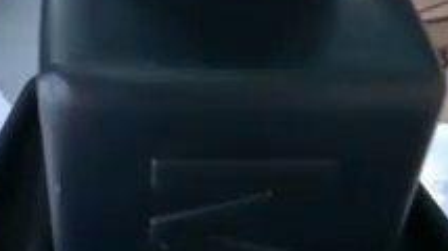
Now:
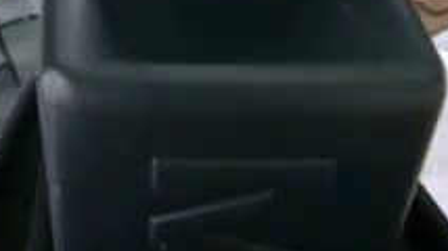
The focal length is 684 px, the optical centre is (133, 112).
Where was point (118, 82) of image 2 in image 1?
on the gripper
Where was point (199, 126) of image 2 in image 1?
on the gripper
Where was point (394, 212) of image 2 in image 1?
on the gripper
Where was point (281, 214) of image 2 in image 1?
on the gripper
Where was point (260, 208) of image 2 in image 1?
on the gripper
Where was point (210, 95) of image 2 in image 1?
on the gripper
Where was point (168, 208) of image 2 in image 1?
on the gripper
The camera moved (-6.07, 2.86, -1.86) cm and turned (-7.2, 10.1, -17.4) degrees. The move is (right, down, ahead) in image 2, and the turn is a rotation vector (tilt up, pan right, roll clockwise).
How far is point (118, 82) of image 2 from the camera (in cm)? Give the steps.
In image 1: it moves with the camera, so can't triangulate
Depth ≈ 5.8 cm
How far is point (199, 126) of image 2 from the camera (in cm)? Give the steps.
In image 1: it moves with the camera, so can't triangulate
Depth ≈ 6.0 cm
